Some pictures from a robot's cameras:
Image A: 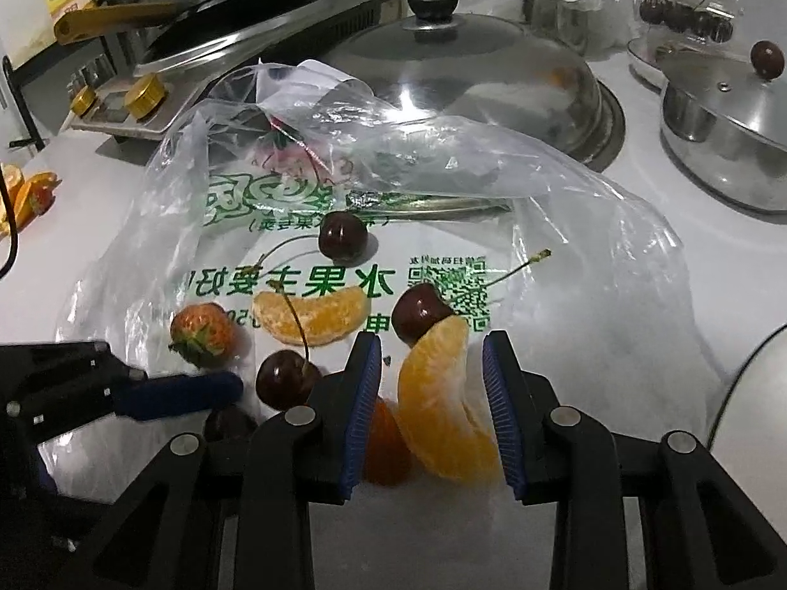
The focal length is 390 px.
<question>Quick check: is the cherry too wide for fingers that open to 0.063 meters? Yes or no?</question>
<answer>no</answer>
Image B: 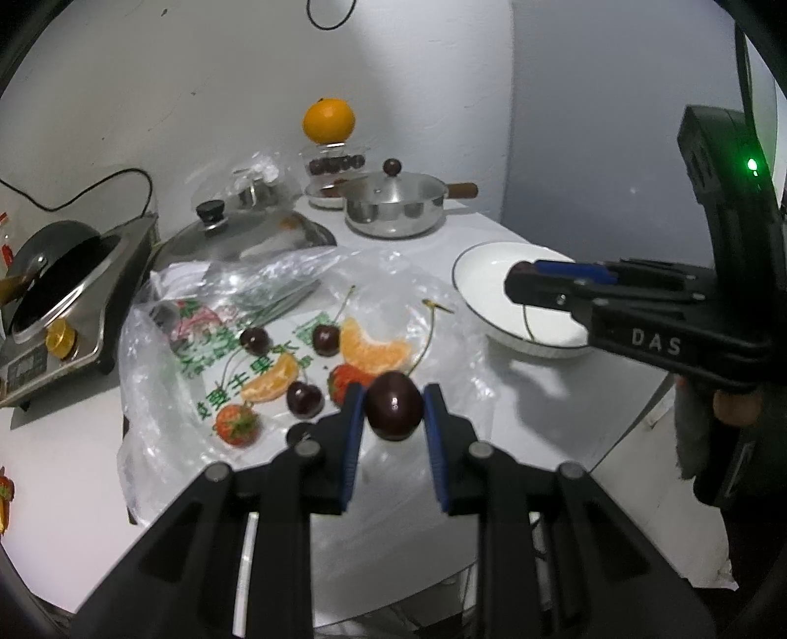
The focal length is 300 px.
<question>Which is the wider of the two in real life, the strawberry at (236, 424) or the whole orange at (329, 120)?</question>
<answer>whole orange</answer>
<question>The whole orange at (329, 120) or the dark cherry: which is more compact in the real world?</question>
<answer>dark cherry</answer>
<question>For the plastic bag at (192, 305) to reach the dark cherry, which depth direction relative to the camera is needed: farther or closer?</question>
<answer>closer</answer>
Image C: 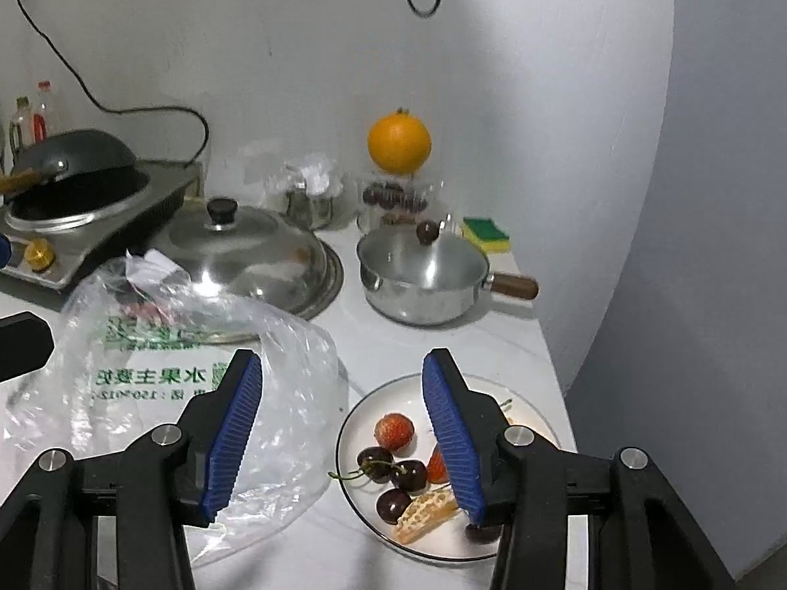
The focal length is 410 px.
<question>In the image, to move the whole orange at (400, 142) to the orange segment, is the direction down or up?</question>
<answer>down</answer>
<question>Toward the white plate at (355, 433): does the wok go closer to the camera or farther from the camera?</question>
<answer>closer</answer>
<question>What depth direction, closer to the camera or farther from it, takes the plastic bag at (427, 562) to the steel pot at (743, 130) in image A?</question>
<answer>farther</answer>
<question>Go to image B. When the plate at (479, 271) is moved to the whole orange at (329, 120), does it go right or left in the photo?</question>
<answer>left</answer>
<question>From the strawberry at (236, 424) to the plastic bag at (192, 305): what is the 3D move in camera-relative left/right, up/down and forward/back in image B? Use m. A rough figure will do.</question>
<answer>left: 0.08, up: 0.09, forward: 0.06</answer>
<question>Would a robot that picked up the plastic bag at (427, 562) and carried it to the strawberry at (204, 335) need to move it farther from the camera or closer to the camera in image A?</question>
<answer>farther</answer>
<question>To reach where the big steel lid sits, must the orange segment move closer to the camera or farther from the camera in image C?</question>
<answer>farther</answer>
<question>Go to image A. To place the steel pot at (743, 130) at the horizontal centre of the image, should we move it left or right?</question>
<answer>left</answer>
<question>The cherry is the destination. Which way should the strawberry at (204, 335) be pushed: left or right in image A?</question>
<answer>right</answer>
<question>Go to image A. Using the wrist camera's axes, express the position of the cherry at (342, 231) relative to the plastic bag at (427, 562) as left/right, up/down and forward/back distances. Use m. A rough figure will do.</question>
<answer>left: 0.05, up: 0.12, forward: 0.10</answer>
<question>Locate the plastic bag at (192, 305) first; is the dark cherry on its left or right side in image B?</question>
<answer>right</answer>
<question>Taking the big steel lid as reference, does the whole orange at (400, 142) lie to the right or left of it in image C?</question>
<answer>right</answer>
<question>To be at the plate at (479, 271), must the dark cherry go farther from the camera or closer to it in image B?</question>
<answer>farther</answer>
